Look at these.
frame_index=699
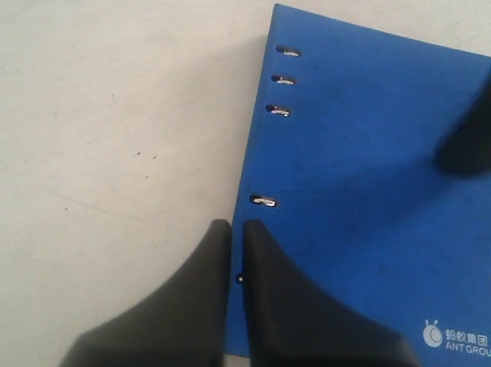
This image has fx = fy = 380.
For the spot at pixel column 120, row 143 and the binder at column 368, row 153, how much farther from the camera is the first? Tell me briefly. Just about 3.7 cm.
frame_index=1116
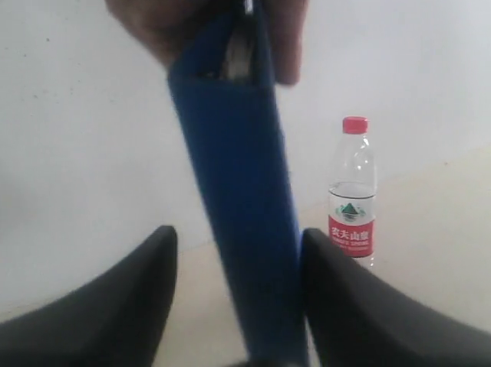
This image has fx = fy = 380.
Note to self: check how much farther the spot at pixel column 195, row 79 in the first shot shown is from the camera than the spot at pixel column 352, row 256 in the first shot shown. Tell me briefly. Just about 7.5 cm.
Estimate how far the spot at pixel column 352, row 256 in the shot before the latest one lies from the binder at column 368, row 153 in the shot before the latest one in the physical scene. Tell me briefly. Estimated: 5.1 cm.
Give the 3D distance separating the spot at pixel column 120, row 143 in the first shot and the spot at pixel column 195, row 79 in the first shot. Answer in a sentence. It's about 6.0 cm.
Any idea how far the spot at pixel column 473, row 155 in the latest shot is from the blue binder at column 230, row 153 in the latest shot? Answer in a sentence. That's roughly 103.7 cm.
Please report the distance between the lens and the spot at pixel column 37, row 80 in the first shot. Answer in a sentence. I'd estimate 22.9 cm.
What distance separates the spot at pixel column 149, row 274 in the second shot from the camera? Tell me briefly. Roughly 9.3 cm from the viewpoint.
